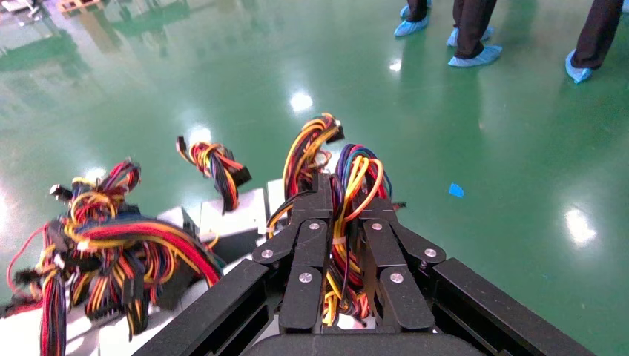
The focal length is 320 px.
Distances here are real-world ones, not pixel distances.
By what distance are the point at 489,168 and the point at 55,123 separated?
2.62 metres

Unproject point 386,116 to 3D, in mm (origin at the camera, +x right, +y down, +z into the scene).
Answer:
(352, -330, 1644)

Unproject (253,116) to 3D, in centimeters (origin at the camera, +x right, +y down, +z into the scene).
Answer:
(-35.9, -37.1, 182.9)

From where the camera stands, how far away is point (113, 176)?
0.41 meters

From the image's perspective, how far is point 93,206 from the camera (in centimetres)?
33.5

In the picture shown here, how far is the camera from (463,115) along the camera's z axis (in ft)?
5.13

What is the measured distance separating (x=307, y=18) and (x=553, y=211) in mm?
2242

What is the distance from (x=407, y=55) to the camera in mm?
1991

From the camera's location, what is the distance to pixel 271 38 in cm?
244.6

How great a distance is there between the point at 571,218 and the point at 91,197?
1392mm

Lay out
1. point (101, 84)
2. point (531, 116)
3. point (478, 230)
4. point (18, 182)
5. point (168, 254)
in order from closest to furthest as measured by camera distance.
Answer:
point (168, 254) → point (478, 230) → point (531, 116) → point (18, 182) → point (101, 84)

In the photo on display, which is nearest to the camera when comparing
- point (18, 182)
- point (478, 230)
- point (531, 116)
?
point (478, 230)

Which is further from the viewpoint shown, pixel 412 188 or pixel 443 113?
pixel 443 113

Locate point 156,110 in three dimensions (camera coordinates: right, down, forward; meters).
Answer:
(-1.020, -0.454, 2.044)

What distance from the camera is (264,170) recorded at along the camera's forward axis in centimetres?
152.8

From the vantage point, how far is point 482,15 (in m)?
1.63

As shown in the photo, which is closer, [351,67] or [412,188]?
[412,188]

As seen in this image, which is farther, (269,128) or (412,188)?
(269,128)

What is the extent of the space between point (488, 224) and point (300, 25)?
208.0 cm

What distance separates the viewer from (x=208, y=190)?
4.933 ft

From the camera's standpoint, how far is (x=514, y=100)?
1.57 metres

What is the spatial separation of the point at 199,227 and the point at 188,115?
174.6cm

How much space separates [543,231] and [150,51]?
2939mm
